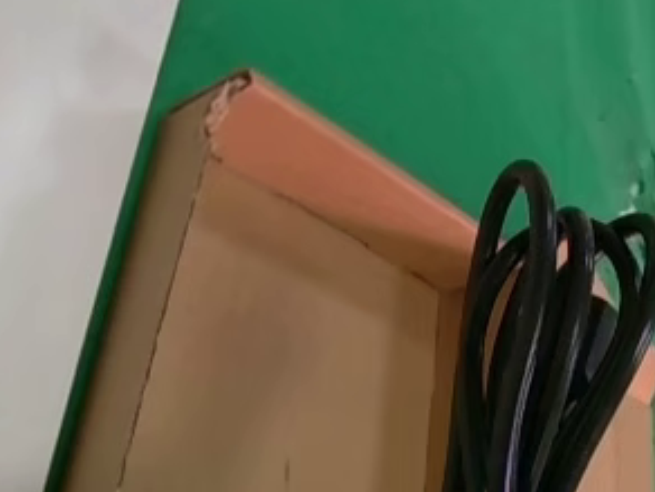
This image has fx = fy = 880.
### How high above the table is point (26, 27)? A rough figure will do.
0 centimetres.

